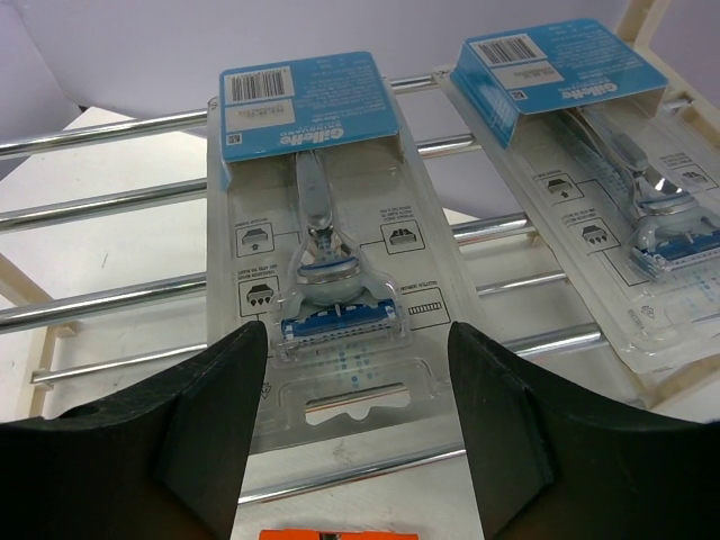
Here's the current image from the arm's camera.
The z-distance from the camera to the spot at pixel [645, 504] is 2.0 inches.
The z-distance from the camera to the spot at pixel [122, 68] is 19.6 inches.
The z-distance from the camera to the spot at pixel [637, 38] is 9.9 inches.
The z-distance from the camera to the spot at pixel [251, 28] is 15.4 inches.
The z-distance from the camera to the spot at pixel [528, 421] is 3.0 inches.
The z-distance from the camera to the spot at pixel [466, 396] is 4.7 inches.
